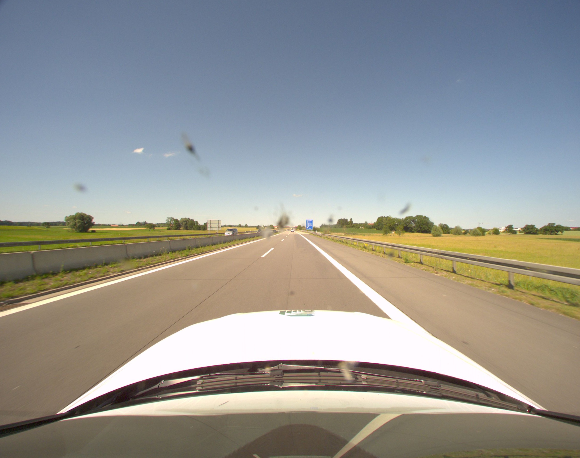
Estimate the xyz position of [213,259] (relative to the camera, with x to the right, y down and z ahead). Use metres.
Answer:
(-4.26, 1.66, 11.49)

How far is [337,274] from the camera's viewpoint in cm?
722

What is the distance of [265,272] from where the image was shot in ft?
25.8

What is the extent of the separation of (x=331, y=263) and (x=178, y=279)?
588cm

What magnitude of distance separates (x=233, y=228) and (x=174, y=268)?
146 feet

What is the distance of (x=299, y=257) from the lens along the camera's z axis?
11.9 meters

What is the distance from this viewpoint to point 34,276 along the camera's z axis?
6367mm

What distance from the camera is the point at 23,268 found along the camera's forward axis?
630cm

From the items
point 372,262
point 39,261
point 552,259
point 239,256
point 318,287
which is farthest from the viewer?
point 552,259

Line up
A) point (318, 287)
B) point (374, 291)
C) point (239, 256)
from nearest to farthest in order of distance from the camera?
point (374, 291)
point (318, 287)
point (239, 256)

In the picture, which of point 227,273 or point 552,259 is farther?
point 552,259

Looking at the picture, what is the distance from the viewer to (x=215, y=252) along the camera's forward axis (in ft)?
50.5

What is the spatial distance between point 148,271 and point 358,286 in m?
7.76

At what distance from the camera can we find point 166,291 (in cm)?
552

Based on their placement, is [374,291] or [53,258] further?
[53,258]

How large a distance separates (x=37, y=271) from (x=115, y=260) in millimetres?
2764

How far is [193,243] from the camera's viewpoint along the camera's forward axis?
1667cm

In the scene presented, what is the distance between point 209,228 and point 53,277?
5534 centimetres

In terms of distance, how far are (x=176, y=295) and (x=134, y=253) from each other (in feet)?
24.2

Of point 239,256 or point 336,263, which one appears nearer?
point 336,263

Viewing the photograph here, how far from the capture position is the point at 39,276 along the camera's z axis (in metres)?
6.47

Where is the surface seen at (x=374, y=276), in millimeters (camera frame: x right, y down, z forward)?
(2537, 1530, 6858)

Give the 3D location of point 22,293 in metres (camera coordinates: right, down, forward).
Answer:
(-6.62, 1.57, 5.30)
